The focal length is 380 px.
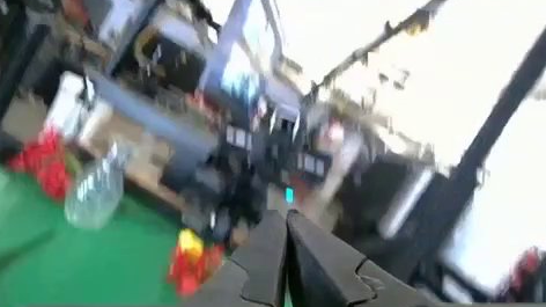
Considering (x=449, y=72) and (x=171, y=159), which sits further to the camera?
(x=449, y=72)

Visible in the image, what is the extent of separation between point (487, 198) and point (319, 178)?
3248 mm

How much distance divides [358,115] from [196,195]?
3.087 m

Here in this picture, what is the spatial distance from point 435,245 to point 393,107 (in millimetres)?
3219

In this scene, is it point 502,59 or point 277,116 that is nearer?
point 277,116

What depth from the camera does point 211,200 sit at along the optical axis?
3.540ft

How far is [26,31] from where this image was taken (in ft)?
7.040

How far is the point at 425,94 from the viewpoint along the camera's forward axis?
3735 millimetres

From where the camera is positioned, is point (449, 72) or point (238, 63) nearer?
point (238, 63)

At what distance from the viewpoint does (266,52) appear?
1.466 meters

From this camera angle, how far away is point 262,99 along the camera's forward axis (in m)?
1.599

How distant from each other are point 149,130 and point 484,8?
10.176 ft

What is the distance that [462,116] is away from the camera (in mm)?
3676

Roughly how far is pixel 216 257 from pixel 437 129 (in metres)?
3.532

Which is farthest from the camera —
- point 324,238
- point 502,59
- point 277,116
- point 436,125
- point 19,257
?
point 436,125

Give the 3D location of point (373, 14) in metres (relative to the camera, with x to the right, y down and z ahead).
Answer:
(0.896, -1.250, 3.449)

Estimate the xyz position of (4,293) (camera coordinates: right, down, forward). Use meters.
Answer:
(-0.256, 0.133, 0.336)

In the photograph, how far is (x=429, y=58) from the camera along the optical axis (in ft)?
11.857

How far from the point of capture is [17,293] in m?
0.347

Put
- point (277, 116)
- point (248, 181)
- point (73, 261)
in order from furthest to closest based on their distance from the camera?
1. point (248, 181)
2. point (277, 116)
3. point (73, 261)

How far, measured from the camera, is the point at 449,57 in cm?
354.9

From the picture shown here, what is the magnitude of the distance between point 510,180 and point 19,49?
3727 mm

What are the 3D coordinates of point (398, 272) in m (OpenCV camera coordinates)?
(0.261, 0.249, 0.788)
